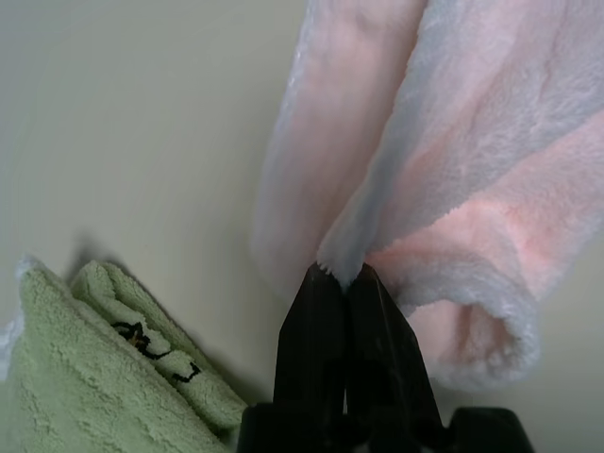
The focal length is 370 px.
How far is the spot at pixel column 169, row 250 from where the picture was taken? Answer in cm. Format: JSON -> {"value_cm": 19.7}
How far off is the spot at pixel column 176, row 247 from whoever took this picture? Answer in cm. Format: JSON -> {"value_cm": 19.6}
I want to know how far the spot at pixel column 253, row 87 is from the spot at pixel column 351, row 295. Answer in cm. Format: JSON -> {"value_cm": 12.7}
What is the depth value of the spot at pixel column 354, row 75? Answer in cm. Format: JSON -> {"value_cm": 14.6}
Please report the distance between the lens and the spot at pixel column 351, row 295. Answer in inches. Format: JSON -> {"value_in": 3.8}
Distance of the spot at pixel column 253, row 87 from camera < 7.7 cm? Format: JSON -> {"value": false}
